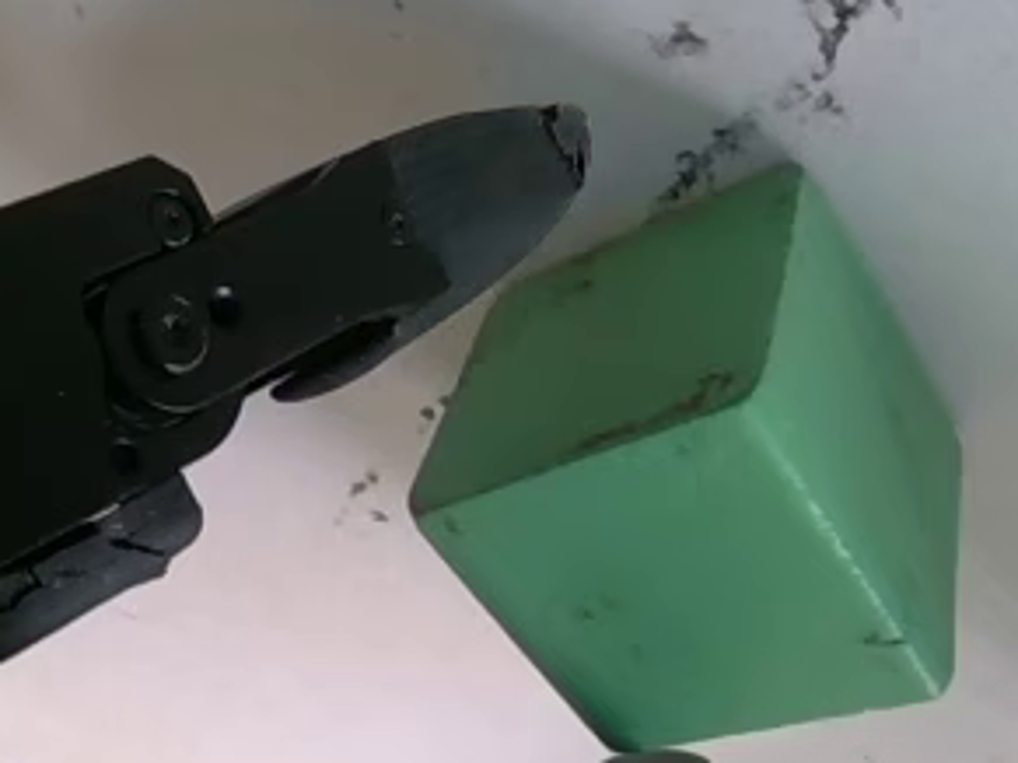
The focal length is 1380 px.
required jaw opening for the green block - 0.067 m
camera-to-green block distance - 0.146 m
